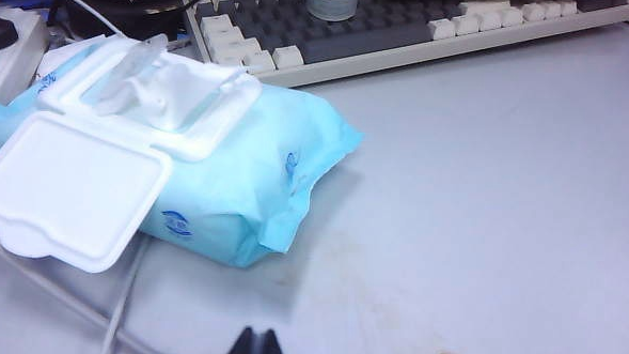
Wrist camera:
the keyboard at (404, 28) distance along gripper axis: 14.1 inches
pixel of the sky blue wet wipes packet: (244, 173)
